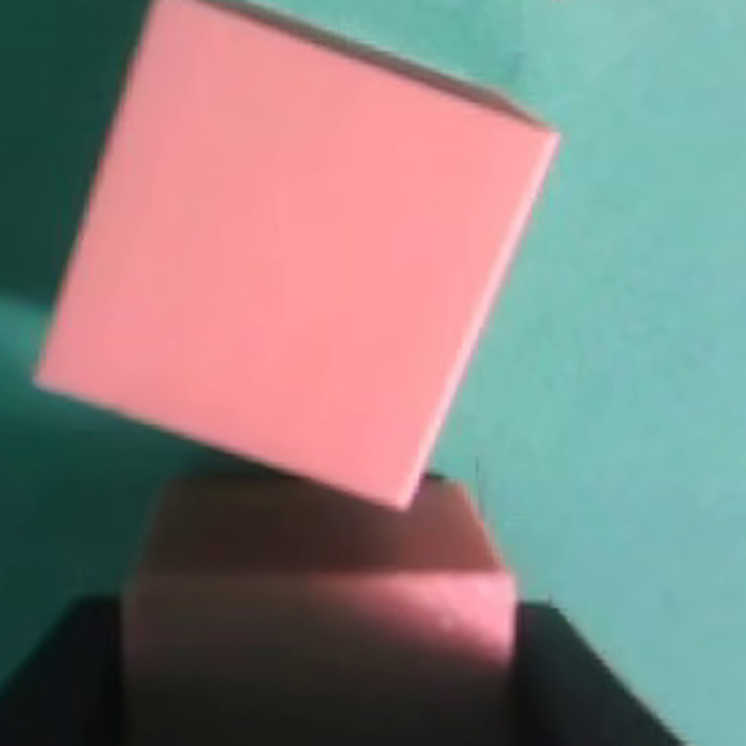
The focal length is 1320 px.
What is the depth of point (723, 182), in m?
0.123
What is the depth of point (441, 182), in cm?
9.2
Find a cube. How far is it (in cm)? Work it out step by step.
Pixel: (306, 201)
Endpoints: (98, 180), (486, 316)
Apparent size = sqrt((486 - 98)**2 + (316 - 180)**2) = 411 px
Real size ~ 2.9 cm
Depth = focal length * real size / apparent size = 1320 * 2.9 / 411 = 9.3 cm
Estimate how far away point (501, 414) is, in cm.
12.8
